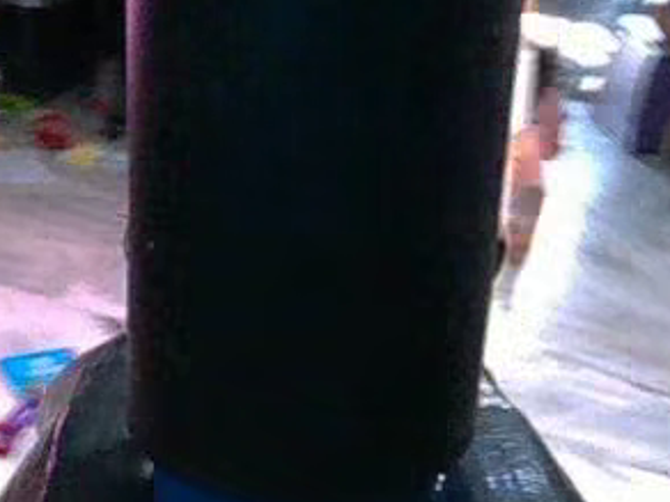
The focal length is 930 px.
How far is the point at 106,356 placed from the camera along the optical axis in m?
0.080

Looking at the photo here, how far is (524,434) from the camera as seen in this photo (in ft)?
0.240

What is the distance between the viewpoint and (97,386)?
0.240ft

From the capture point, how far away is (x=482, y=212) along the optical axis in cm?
6.2

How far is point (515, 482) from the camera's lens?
67 millimetres

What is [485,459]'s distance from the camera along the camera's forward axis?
6.8 cm
